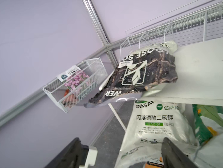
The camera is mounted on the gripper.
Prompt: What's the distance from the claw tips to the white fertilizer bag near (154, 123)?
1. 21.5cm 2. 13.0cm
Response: 1

